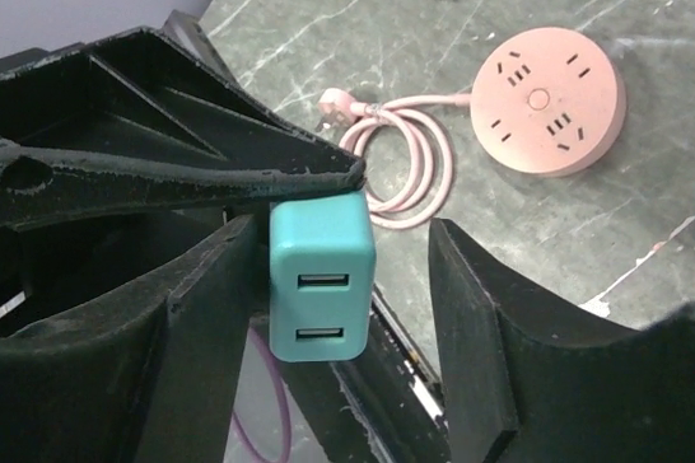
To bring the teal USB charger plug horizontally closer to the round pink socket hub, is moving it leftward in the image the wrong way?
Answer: yes
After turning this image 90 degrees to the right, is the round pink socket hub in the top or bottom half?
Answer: bottom
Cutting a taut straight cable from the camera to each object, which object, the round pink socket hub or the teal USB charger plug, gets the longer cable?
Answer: the round pink socket hub
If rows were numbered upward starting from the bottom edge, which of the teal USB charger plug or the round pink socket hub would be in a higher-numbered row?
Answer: the round pink socket hub
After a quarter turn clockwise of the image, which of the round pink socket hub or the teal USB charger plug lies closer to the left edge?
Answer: the teal USB charger plug
